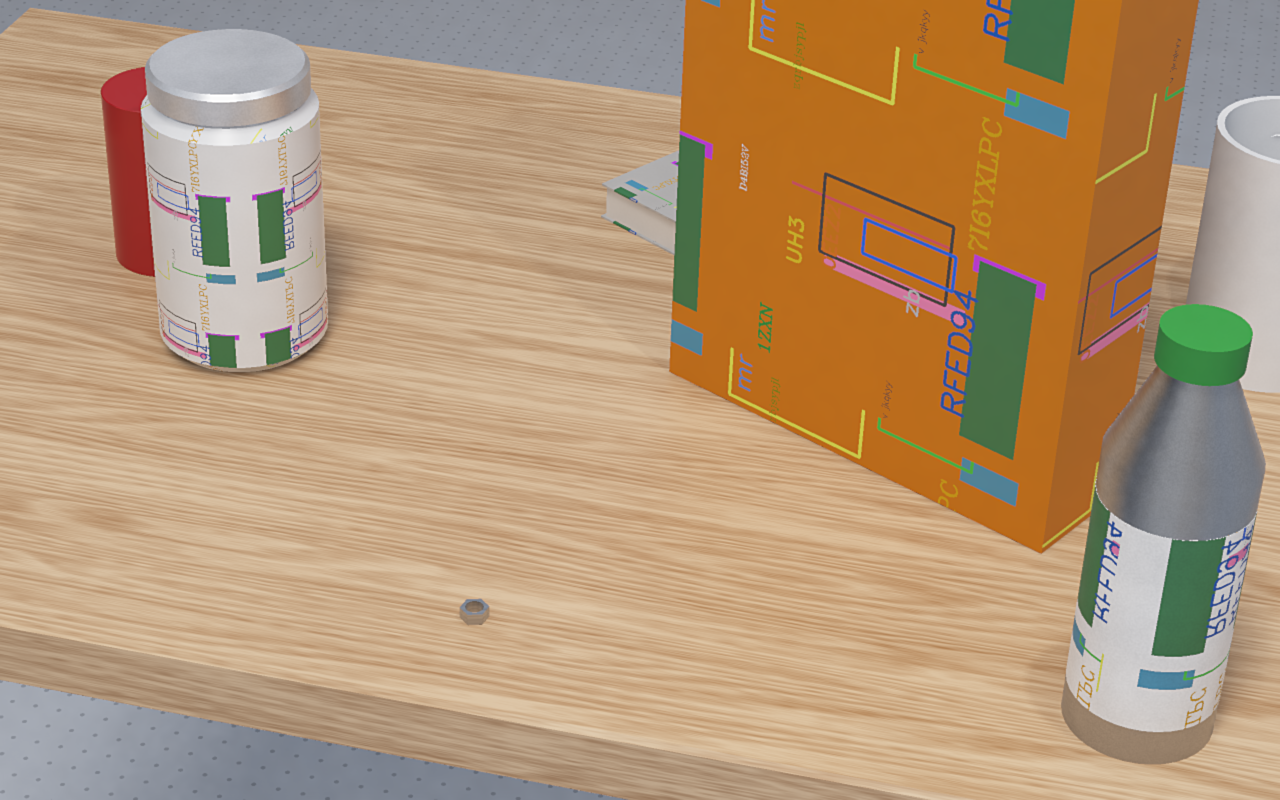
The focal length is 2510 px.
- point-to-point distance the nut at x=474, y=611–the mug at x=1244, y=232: 36.8 cm.
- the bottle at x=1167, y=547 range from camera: 83.2 cm.
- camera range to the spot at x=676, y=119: 129.5 cm.
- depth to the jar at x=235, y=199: 102.6 cm.
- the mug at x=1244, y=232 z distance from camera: 105.7 cm.
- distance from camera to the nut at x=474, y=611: 94.3 cm.
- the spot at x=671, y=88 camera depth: 343.0 cm.
